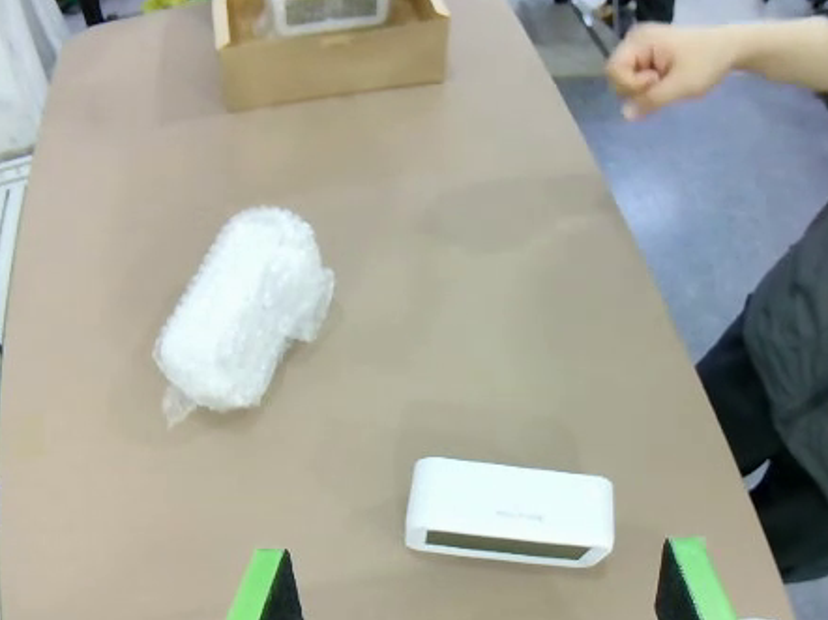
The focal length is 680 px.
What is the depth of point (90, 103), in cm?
67.0
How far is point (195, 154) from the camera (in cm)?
64.1
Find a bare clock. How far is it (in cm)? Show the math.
Location: (508, 512)
Edge pixels: (409, 502), (614, 525)
Span in pixels = sqrt((614 - 409)^2 + (525 - 502)^2) = 206 px
Actual span ≈ 13.3 cm
Depth = focal length * actual span / span in pixels = 680 * 13.3 / 206 = 43.9 cm
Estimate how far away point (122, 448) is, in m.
0.488
